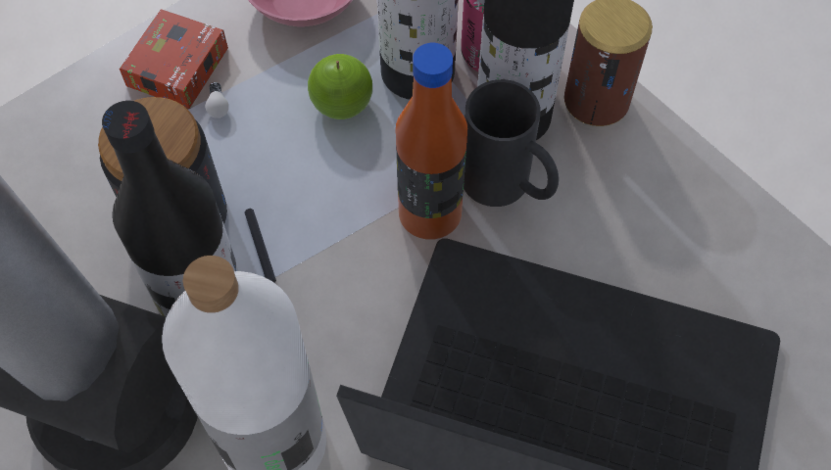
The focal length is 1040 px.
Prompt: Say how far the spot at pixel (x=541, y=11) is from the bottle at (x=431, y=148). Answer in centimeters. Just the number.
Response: 14.5

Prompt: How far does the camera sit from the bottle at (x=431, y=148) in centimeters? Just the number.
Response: 84.1

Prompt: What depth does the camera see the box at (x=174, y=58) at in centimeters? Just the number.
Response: 103.5

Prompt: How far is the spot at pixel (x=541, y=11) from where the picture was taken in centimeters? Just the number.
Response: 85.1

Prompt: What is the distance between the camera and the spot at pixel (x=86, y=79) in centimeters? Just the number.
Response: 106.0

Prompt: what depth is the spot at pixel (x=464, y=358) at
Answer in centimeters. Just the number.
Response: 89.9

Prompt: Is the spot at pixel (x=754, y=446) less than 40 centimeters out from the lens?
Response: No

